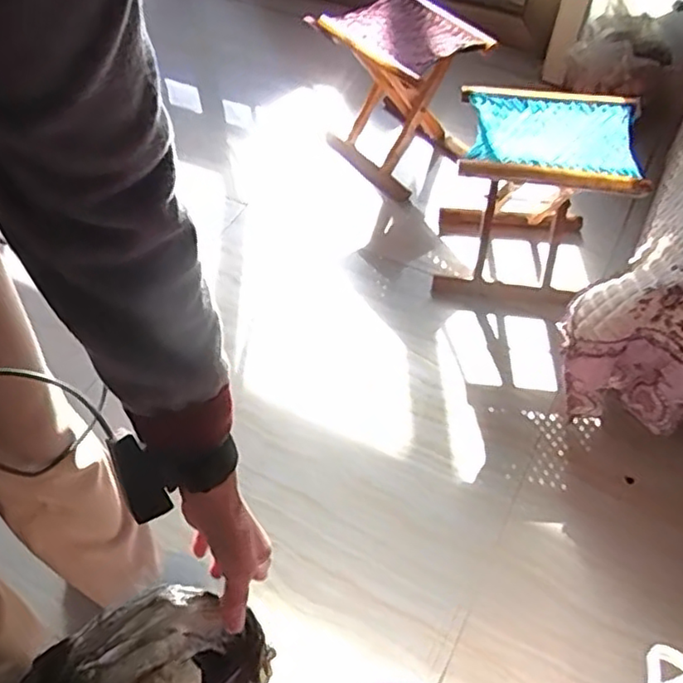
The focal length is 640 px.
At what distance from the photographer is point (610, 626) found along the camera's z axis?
0.980 meters

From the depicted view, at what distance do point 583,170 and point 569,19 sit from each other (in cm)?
90.5

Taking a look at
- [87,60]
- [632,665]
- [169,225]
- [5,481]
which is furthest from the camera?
[632,665]

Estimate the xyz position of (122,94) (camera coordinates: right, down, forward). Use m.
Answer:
(-0.099, -0.111, 0.286)

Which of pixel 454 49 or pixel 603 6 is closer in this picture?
pixel 454 49

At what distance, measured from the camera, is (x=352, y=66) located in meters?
1.685

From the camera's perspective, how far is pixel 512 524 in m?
1.087

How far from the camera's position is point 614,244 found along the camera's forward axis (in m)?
1.358

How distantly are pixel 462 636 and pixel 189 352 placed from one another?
779 millimetres

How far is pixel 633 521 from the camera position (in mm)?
1080

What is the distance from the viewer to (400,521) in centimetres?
107.7

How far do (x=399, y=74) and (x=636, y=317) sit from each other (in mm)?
733

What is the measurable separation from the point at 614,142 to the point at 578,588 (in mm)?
772

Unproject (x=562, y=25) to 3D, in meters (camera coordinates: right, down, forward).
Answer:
(0.601, -0.864, 1.807)

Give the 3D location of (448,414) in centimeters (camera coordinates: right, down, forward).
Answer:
(20.0, 14.0, 121.3)

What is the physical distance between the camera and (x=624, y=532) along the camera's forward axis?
106.9 cm

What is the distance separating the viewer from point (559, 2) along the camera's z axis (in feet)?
5.944

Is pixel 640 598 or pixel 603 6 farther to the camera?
pixel 603 6

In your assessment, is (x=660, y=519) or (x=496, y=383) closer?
(x=660, y=519)

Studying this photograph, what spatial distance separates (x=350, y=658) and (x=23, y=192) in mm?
862

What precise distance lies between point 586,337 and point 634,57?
953mm

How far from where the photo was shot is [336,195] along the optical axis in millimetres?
1654

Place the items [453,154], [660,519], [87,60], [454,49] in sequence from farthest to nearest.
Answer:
[453,154], [454,49], [660,519], [87,60]
